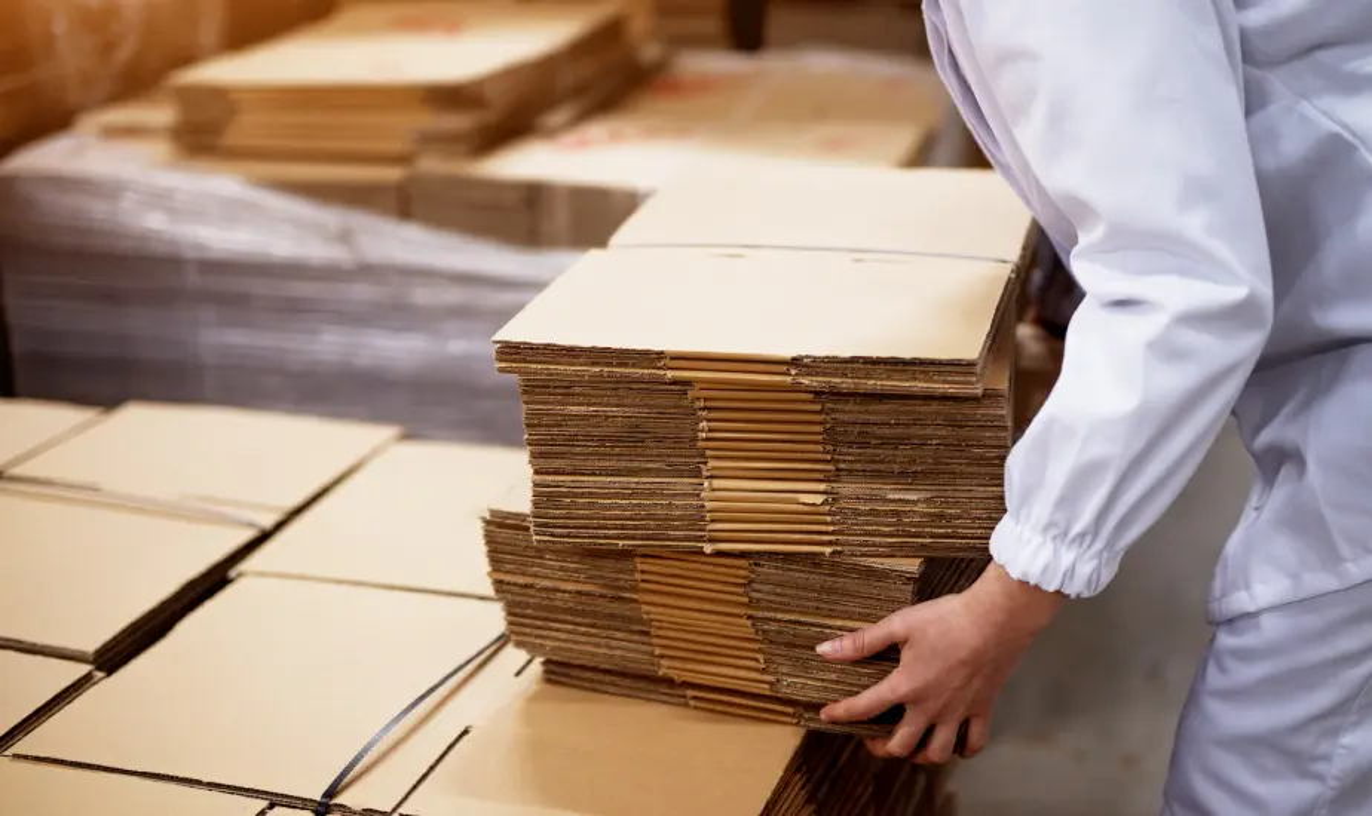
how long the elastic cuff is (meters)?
I make the elastic cuff about 0.08 m.
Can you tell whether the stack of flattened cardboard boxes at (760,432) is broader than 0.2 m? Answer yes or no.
yes
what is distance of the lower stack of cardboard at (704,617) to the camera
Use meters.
It's about 1.68 m away.
